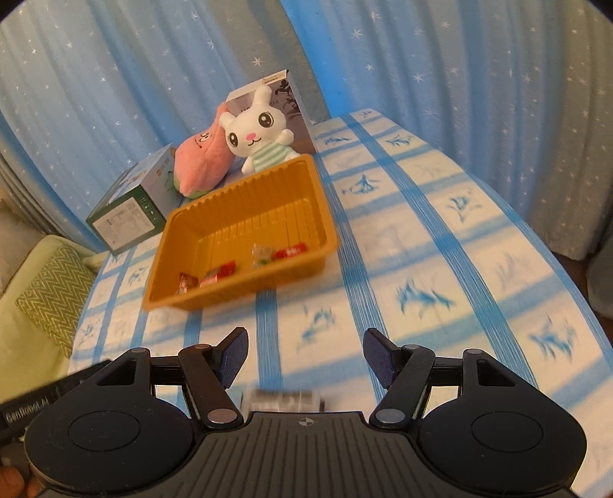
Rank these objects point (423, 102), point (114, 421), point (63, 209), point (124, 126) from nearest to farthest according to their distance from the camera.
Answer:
point (114, 421), point (423, 102), point (124, 126), point (63, 209)

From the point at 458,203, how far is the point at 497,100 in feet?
1.888

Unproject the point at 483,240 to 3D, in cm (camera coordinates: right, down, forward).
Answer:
(21.7, -3.1, 30.1)

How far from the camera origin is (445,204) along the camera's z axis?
0.362 m

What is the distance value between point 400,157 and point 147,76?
78.1 cm

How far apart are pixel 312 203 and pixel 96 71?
87.1 cm

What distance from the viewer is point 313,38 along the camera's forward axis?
1.888ft

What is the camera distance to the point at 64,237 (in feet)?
3.745

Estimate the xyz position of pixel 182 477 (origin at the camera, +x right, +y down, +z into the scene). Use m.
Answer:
(-0.022, 0.037, 0.037)

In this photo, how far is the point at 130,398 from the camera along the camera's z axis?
0.056 meters

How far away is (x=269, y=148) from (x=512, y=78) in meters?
0.738

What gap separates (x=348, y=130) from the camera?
622 millimetres

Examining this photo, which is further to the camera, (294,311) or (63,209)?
(63,209)

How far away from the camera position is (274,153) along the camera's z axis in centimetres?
49.2

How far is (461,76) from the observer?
1.741 ft

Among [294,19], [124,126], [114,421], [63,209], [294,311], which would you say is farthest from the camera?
[63,209]

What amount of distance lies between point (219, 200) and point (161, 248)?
0.126 metres

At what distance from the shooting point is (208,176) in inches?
22.90

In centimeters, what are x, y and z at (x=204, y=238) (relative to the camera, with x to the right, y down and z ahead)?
(-18.5, -4.9, 49.7)

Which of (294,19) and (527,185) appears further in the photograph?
(527,185)

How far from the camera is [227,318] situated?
0.364 meters

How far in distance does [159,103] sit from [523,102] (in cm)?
113.1
